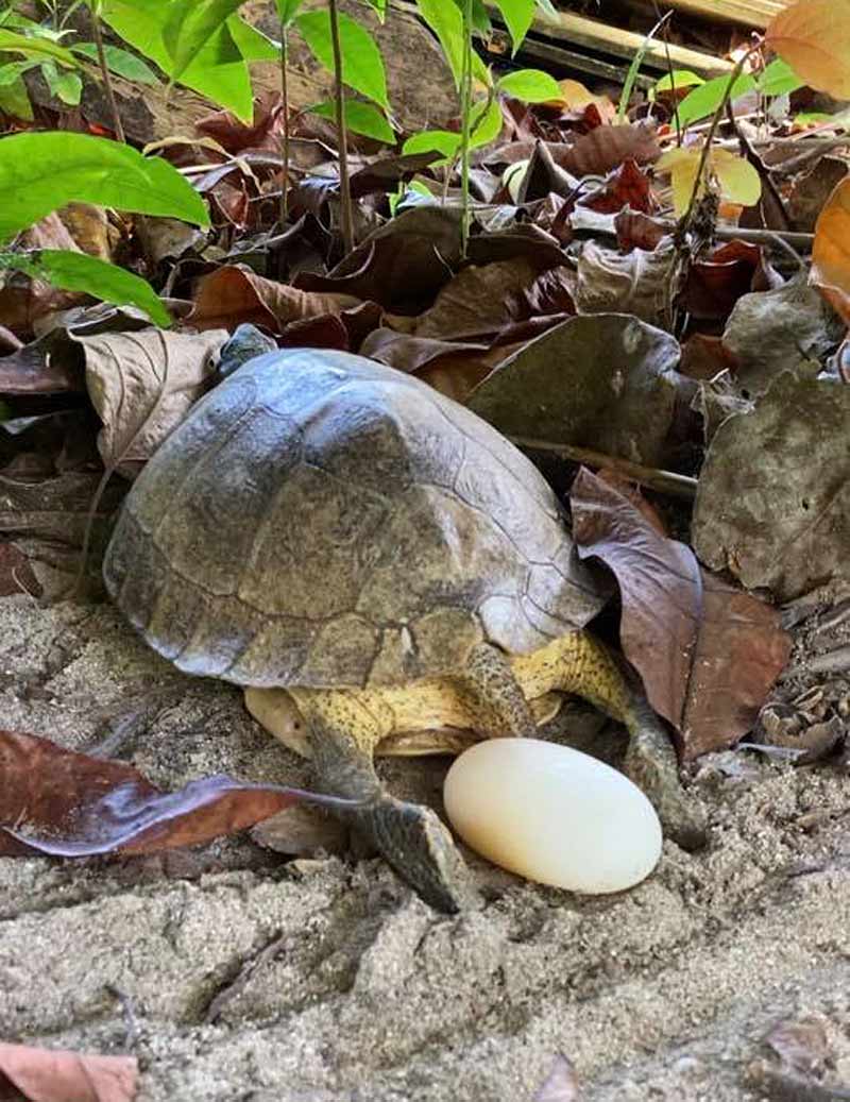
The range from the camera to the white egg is 0.448m.
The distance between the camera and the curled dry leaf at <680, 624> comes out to 0.509m.
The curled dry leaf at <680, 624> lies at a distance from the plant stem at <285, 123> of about 0.326m.
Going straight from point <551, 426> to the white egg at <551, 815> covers 0.182m.
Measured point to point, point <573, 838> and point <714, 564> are 0.121m apart.
